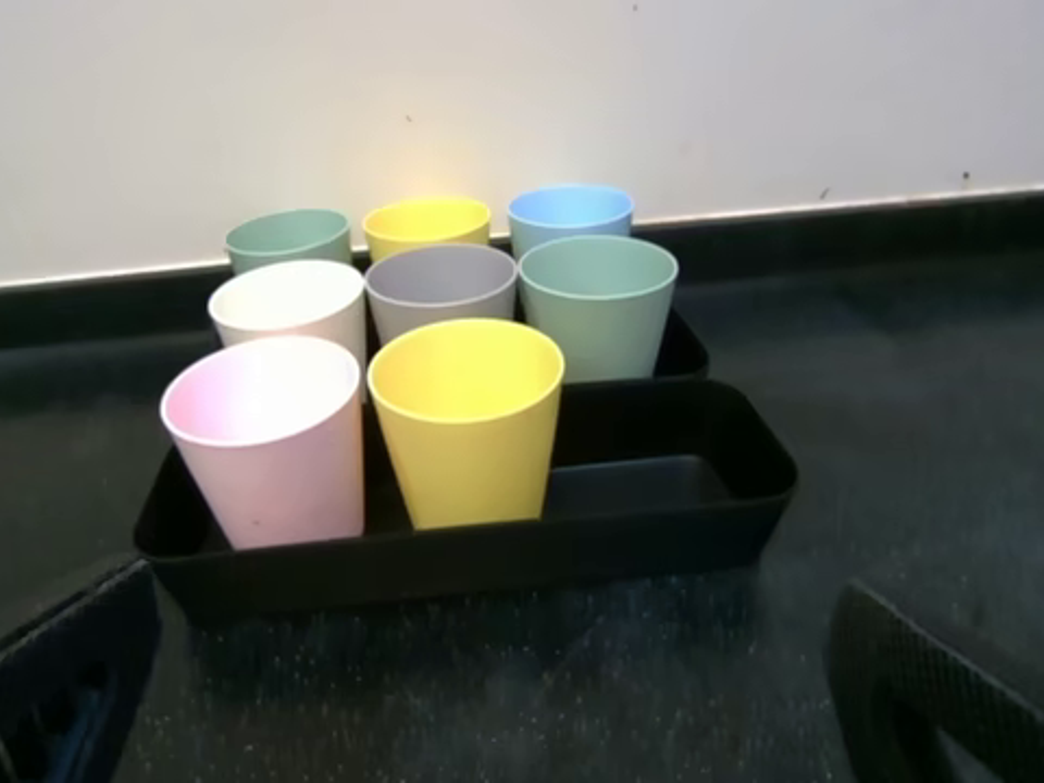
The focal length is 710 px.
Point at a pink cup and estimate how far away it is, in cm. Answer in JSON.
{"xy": [259, 403], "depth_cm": 28.7}
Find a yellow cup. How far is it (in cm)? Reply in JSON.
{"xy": [466, 373], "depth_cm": 29.9}
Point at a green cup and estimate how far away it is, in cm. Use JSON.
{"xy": [597, 279], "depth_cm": 38.1}
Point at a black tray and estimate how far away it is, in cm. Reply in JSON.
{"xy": [675, 475], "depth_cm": 34.2}
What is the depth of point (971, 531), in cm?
29.9
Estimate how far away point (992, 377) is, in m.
0.394
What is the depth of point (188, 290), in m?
0.470
